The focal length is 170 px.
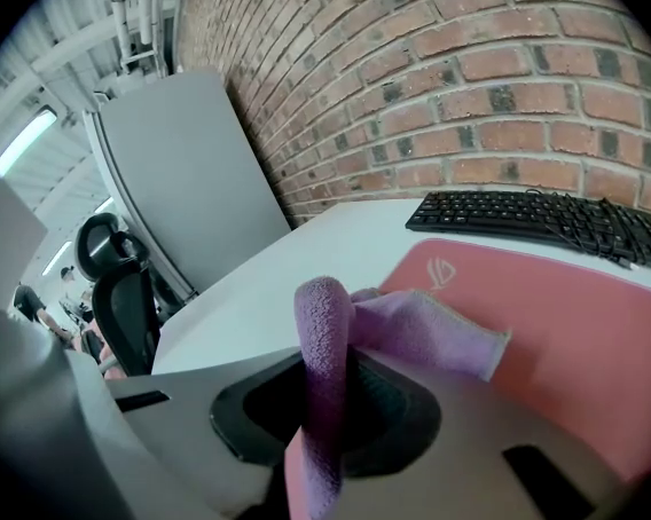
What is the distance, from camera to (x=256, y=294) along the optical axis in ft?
0.87

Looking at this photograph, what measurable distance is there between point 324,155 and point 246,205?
37.7cm

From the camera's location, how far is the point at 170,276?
503 mm

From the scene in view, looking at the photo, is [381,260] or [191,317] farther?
[191,317]

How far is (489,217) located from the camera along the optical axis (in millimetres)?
165

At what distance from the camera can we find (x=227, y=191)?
0.60 meters

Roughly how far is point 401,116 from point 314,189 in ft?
1.28

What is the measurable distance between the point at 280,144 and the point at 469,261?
0.70 m

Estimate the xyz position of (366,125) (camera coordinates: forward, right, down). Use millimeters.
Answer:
(326, 89, -303)

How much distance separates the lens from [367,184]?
0.43 meters

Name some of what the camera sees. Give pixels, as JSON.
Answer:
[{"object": "black keyboard", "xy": [548, 223]}, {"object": "brick wall", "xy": [479, 65]}]

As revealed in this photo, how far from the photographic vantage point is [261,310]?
224 mm

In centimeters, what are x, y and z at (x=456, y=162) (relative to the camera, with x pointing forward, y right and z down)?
(24.5, 23.8, -18.0)

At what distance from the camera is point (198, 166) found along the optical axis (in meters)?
0.51

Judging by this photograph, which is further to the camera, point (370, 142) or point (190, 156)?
point (190, 156)

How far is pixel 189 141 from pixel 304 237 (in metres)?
0.59

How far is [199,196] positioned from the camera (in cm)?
53.7

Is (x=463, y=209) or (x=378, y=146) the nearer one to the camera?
(x=463, y=209)
